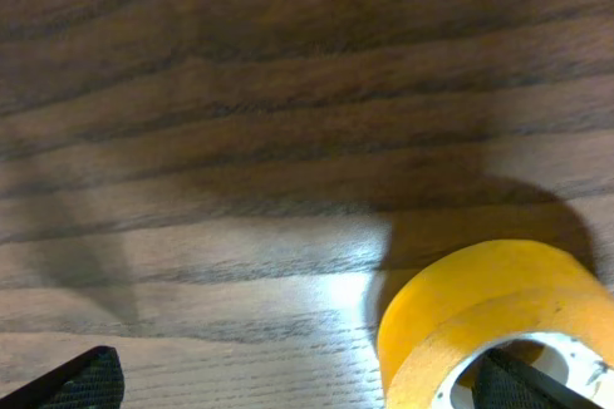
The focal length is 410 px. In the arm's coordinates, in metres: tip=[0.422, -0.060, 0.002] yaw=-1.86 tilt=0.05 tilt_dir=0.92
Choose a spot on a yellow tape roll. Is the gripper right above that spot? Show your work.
Yellow tape roll: at (507, 292)
Where the gripper would land: (292, 338)
Error right in the picture ~ 0.041 m
Error up in the picture ~ 0.029 m
Picture right, in the arm's axes = (cos(yaw), sin(yaw)) = (cos(-1.86), sin(-1.86)) = (-0.285, -0.958)
Picture up, in the arm's axes = (-sin(yaw), cos(yaw)) = (0.958, -0.285)
Move = error right * picture right + error up * picture up = 0.041 * (-0.285, -0.958) + 0.029 * (0.958, -0.285) = (0.016, -0.048) m
Goal = tip + move = (0.422, -0.060) + (0.016, -0.048) = (0.438, -0.108) m
Length of the move = sqrt(0.016**2 + (-0.048)**2) = 0.051 m
Lined up (within 0.02 m)? 0.051 >= 0.02, so no
